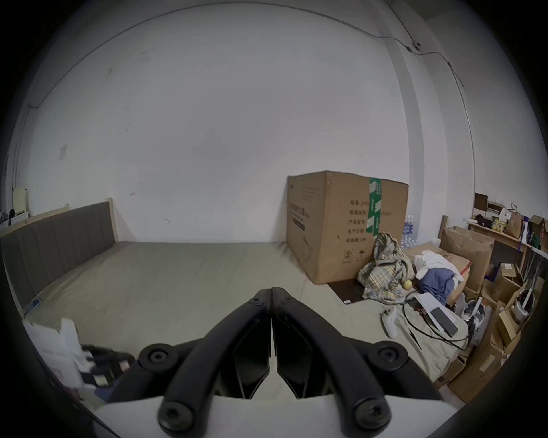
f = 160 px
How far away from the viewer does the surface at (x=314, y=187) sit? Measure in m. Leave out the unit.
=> 0.705
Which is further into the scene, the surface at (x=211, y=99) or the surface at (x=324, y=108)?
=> surface at (x=324, y=108)
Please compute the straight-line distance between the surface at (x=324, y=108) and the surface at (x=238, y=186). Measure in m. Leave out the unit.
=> 0.949
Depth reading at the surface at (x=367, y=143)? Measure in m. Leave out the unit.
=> 1.213
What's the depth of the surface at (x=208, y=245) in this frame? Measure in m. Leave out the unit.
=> 1.089
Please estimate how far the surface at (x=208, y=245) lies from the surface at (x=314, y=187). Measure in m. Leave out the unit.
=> 0.826
